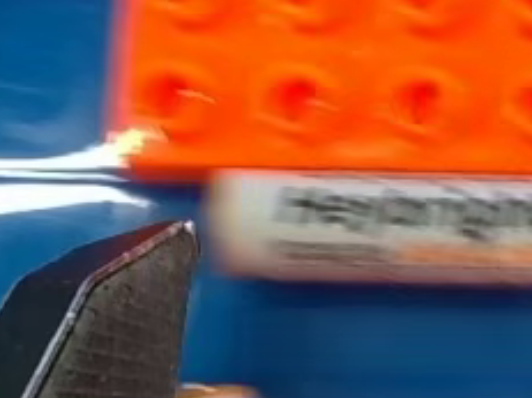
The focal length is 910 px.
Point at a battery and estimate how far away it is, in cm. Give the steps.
Pixel: (408, 231)
Edge pixels: (409, 284), (412, 176)
Span in the image = sqrt((412 - 409)**2 + (284 - 176)**2) = 108 px
Physical span ~ 1.4 cm
Depth = focal length * physical span / span in the image = 910 * 1.4 / 108 = 11.8 cm
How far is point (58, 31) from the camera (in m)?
0.136
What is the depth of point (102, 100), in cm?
13.4
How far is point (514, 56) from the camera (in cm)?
12.8
